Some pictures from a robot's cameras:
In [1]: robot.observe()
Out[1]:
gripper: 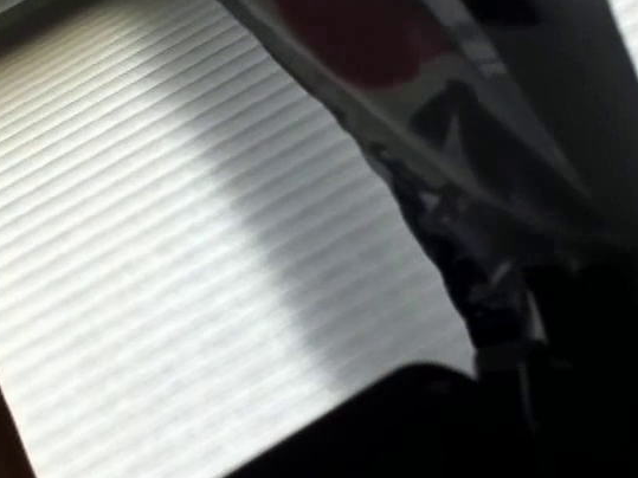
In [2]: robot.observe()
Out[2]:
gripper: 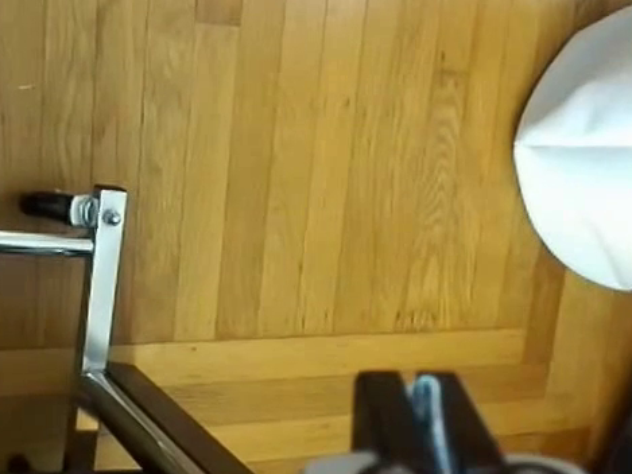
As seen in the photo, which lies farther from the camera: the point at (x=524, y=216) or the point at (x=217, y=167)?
It's the point at (x=524, y=216).
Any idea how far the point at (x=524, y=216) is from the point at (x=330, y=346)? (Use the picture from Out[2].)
Just about 311 millimeters.
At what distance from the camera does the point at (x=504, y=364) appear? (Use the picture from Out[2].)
It's 1303 millimeters away.
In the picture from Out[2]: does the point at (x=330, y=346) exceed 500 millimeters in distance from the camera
Yep.
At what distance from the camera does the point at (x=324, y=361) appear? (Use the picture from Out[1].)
878 millimeters, roughly.
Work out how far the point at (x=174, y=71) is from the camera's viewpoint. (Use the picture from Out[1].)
912 millimeters, roughly.
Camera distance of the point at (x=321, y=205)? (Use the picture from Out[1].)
It's roughly 883 millimeters from the lens.
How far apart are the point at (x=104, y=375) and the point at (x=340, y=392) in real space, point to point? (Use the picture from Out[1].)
Around 242 millimeters, point to point.
